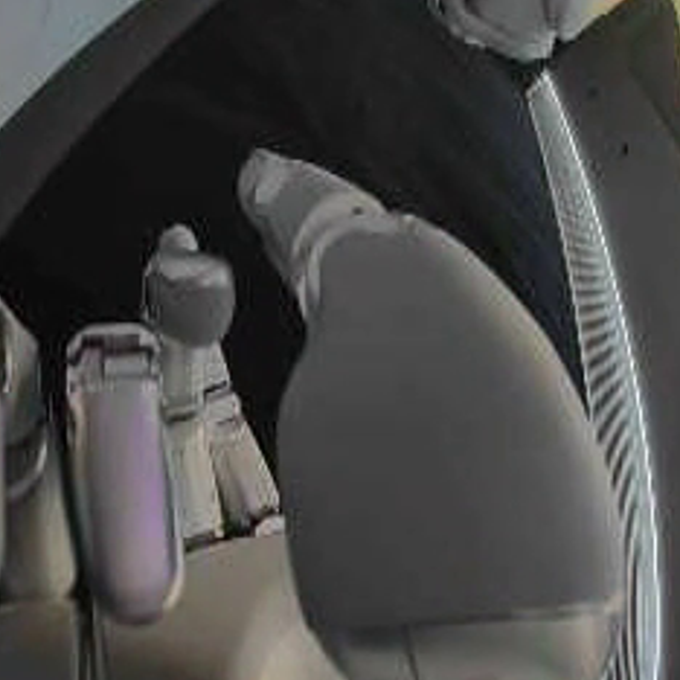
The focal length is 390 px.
How far from the camera would you say the point at (103, 7) is?
(1) 18.2 cm (2) 10.0 cm (3) 61.1 cm (4) 33.4 cm
(1) 18.2 cm
How much distance separates the camera from the point at (126, 45)?
(1) 25.8 cm (2) 14.3 cm (3) 4.4 cm (4) 7.9 cm
(1) 25.8 cm
Identify the one closer to the camera: the point at (42, 7) or the point at (79, 15).
(1) the point at (79, 15) (2) the point at (42, 7)
(2) the point at (42, 7)
camera distance: the point at (91, 74) less than the point at (13, 149)?
(1) Yes (2) No
(2) No
Find the distance between the point at (42, 7) and the point at (126, 45).
(1) 15.0 cm (2) 26.0 cm (3) 8.7 cm
(1) 15.0 cm
